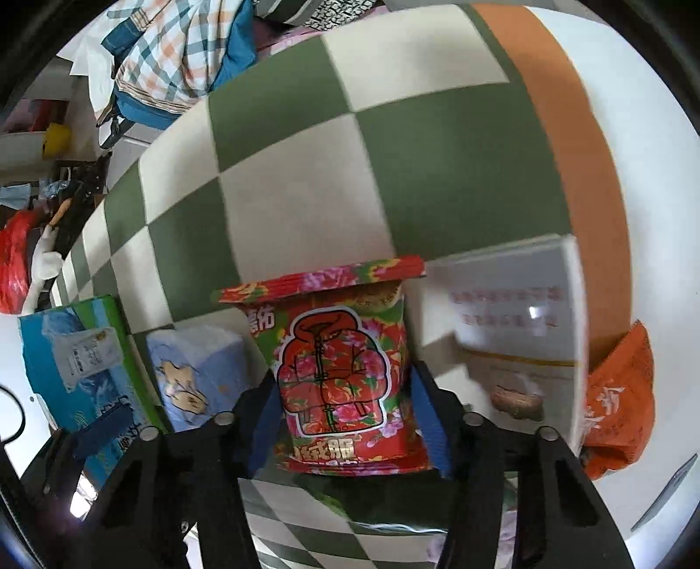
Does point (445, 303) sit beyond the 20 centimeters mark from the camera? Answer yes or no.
No.
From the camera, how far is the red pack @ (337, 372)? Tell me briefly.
The depth of the red pack @ (337, 372) is 10.0 centimeters.
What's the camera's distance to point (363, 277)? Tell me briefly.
Point (363, 277) appears at a camera distance of 8.8 centimeters.
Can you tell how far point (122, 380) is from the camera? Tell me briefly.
In camera coordinates, point (122, 380) has a depth of 16.7 centimeters.
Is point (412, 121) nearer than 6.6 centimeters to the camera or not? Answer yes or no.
No.
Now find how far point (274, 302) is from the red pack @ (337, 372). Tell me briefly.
The distance from the red pack @ (337, 372) to point (274, 302) is 3.6 centimeters.
